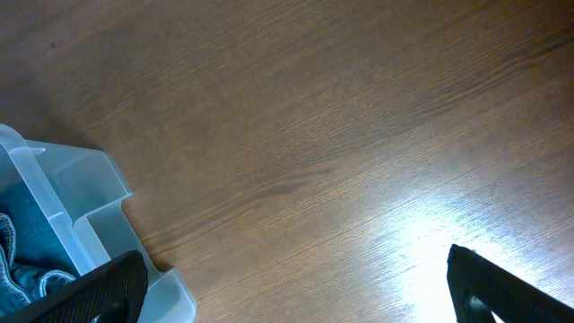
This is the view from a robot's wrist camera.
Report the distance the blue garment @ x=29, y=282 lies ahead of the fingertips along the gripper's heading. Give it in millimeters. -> Estimated 177 millimeters.
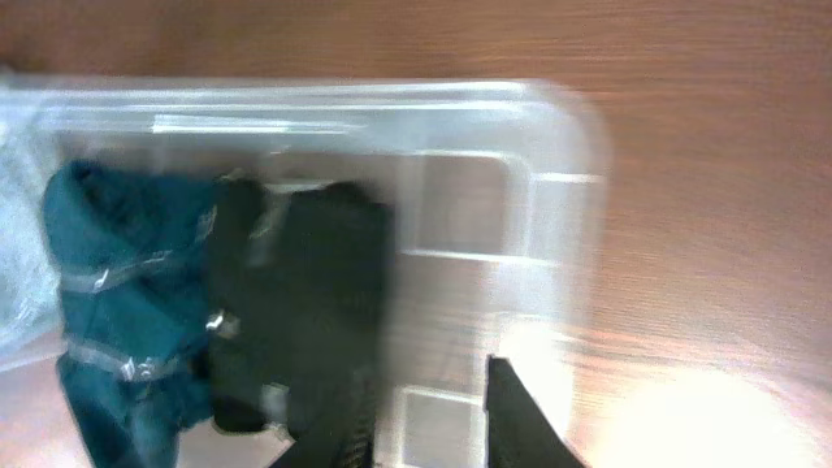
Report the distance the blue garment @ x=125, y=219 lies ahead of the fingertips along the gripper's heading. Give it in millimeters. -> Estimated 179 millimeters.
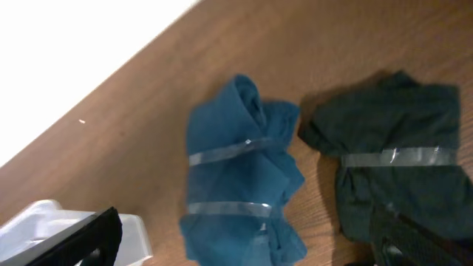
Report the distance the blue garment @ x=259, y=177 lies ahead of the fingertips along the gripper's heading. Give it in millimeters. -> Estimated 132 millimeters.
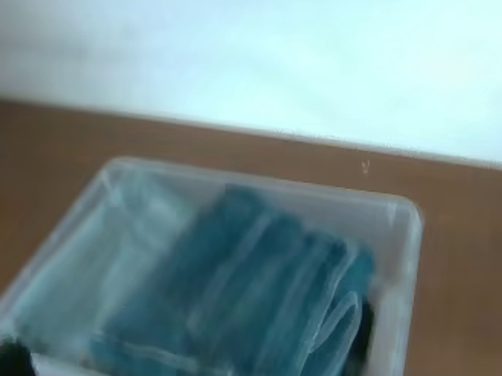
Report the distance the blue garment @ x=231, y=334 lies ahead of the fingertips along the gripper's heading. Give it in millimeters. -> Estimated 296 millimeters.
